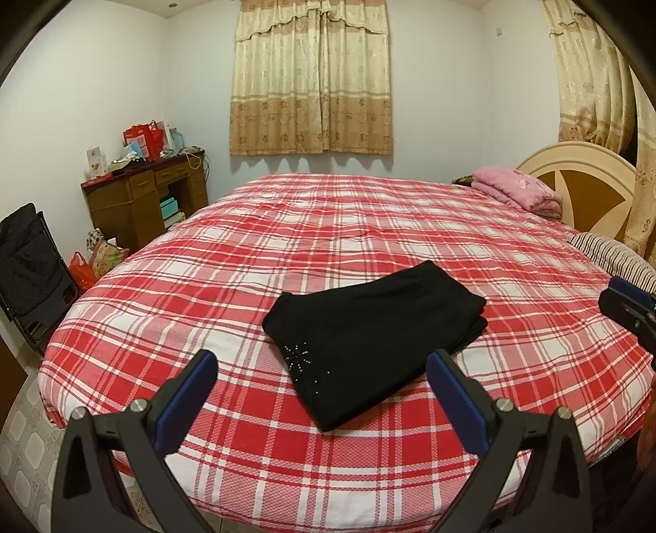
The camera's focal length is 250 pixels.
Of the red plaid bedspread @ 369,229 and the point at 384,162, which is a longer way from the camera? point at 384,162
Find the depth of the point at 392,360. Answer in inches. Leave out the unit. 9.5
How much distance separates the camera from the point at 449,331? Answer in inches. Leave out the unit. 10.6
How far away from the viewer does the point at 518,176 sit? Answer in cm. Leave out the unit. 98.5
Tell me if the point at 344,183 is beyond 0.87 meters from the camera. Yes.
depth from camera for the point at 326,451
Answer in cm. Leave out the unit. 18.6
